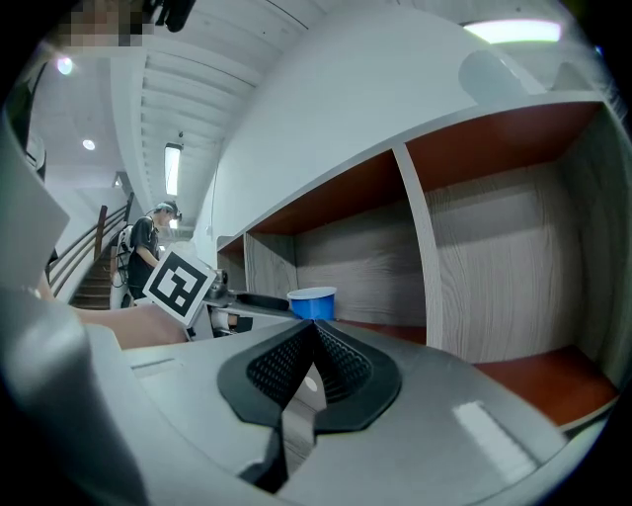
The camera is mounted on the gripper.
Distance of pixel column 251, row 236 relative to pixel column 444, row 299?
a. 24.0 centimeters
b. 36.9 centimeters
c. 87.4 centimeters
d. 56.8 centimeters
b. 36.9 centimeters
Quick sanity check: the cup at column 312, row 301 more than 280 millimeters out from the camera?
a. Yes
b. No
b. No
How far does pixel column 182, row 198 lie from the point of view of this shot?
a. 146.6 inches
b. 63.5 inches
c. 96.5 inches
c. 96.5 inches
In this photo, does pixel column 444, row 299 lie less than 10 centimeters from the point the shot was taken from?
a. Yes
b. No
b. No
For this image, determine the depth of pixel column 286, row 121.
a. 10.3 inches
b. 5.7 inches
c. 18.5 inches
c. 18.5 inches
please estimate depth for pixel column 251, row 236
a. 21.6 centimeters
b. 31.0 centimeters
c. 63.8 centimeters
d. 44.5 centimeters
b. 31.0 centimeters
